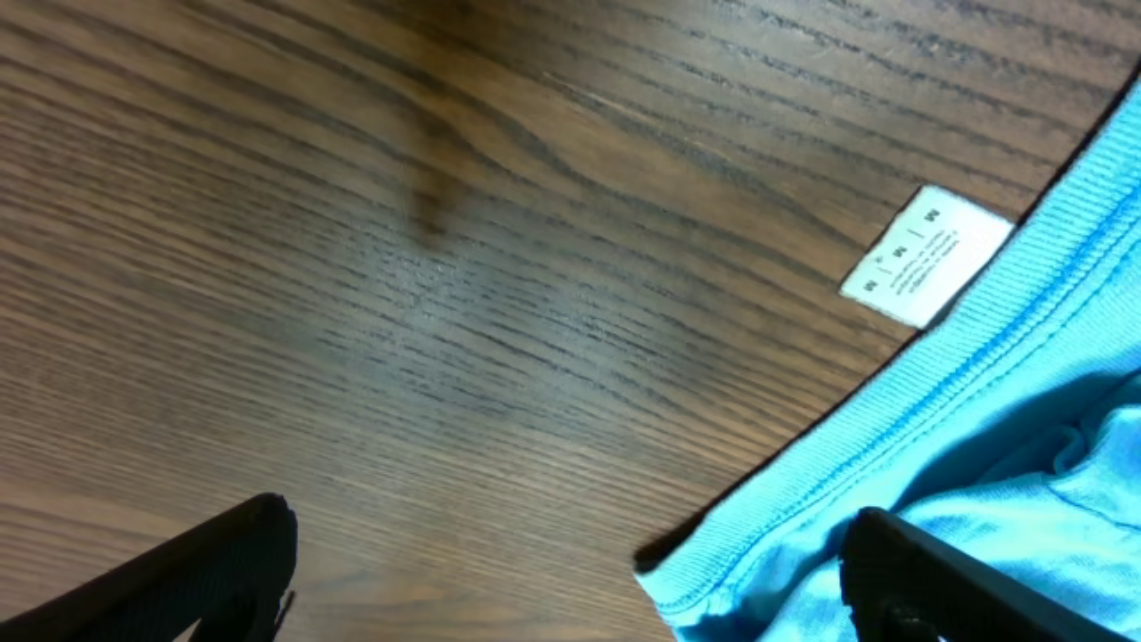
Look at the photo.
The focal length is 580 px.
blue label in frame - 0
